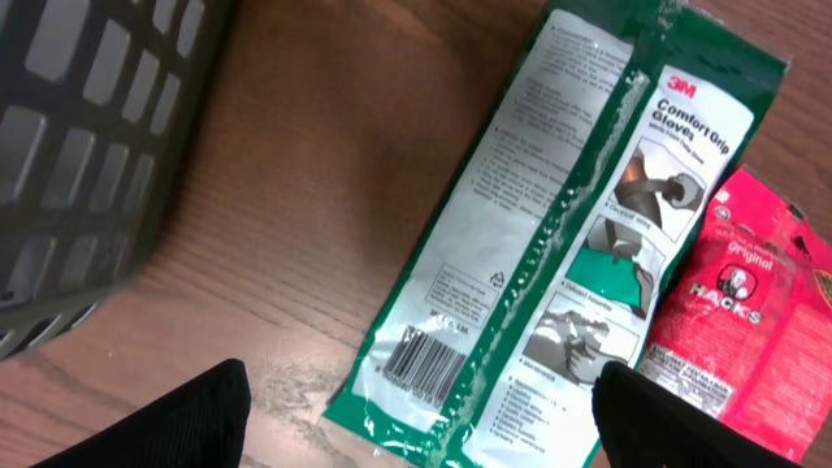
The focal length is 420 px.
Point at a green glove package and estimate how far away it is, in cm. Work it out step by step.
Position in the image: (637, 98)
Edges: (453, 183), (659, 294)
Span in the image = √((659 - 453)² + (294 - 183)²) = 234 px
Physical span ≈ 12.7 cm
Depth = focal length · physical span / span in the image = 420 · 12.7 / 234 = 22.8 cm
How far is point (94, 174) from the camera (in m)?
0.15
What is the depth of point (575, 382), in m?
0.23
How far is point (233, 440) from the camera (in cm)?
9.2
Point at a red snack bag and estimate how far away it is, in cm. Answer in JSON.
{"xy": [737, 356], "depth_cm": 21.3}
